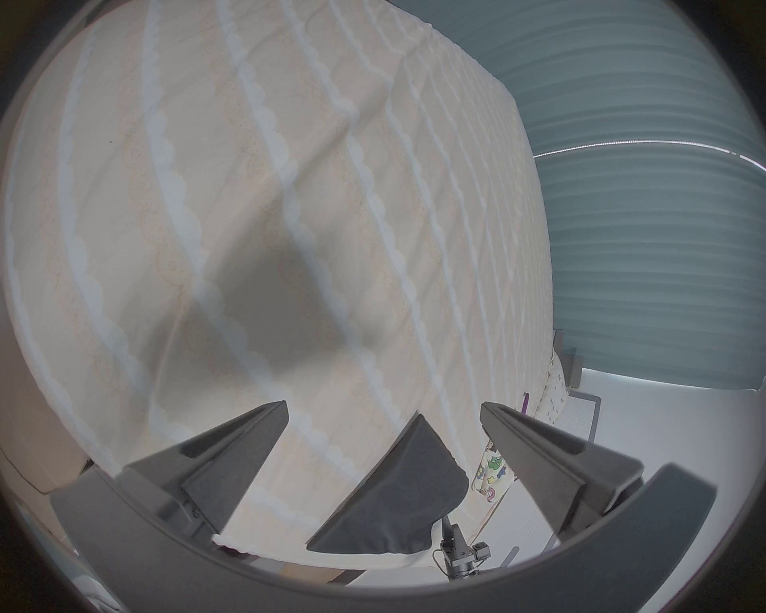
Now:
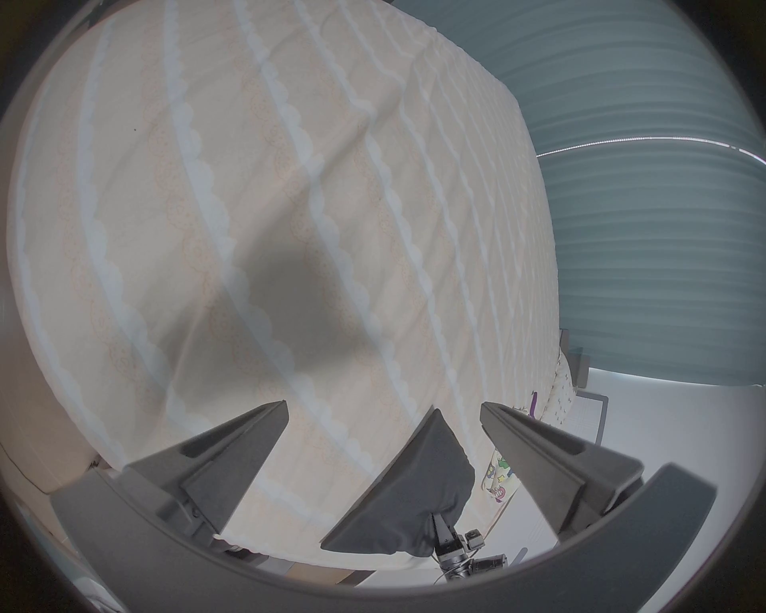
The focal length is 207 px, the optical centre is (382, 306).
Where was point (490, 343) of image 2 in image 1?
[479, 347]
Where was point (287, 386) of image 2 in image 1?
[264, 397]
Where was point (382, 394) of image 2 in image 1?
[362, 402]
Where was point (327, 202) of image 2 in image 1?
[303, 210]
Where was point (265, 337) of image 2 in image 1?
[240, 348]
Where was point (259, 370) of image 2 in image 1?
[236, 381]
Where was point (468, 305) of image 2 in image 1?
[455, 310]
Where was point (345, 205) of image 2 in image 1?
[322, 212]
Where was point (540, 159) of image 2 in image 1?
[537, 160]
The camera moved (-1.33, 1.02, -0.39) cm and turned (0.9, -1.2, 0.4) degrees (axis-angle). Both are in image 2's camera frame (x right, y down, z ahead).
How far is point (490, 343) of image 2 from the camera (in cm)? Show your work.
Same point in image 1: (479, 347)
Lens distortion: too large to triangulate
Depth ≈ 33.3 cm
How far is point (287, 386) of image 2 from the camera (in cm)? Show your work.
Same point in image 1: (264, 397)
Lens distortion: too large to triangulate
Depth ≈ 13.3 cm
